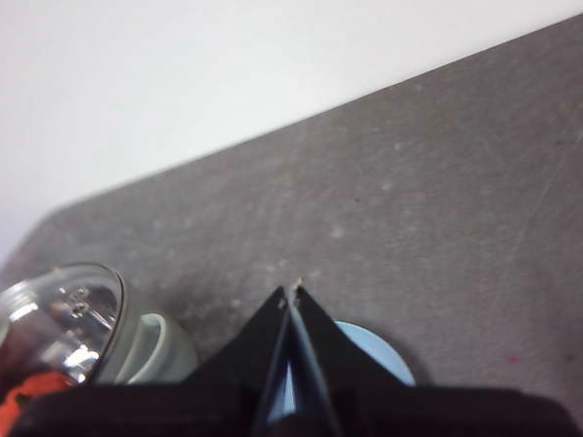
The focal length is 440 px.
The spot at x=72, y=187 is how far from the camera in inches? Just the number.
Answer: 39.7
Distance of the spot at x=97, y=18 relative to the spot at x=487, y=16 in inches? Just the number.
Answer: 24.3
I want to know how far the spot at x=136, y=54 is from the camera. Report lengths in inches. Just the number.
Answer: 30.4
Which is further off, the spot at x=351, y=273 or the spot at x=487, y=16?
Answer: spot at x=487, y=16
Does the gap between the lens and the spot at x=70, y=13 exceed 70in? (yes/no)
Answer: no
